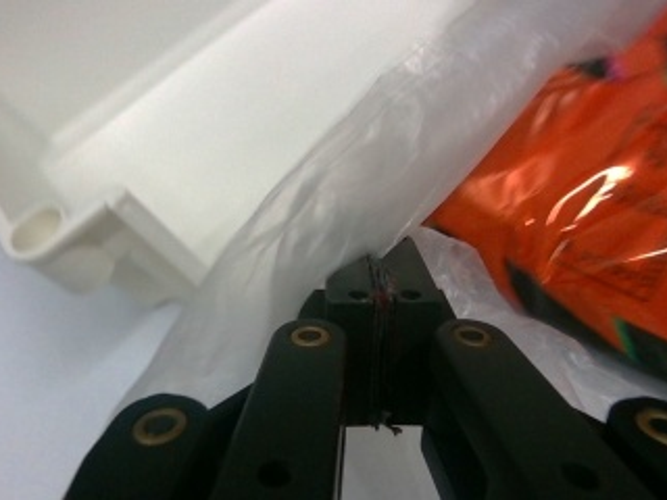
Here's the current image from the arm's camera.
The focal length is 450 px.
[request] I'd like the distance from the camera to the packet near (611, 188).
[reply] around 5.1 in
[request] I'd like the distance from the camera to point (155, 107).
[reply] around 10.9 in
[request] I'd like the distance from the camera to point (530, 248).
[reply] around 5.5 in
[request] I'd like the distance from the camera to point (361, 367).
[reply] around 3.3 in
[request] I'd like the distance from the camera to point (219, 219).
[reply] around 8.7 in
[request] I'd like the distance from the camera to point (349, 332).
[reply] around 3.2 in
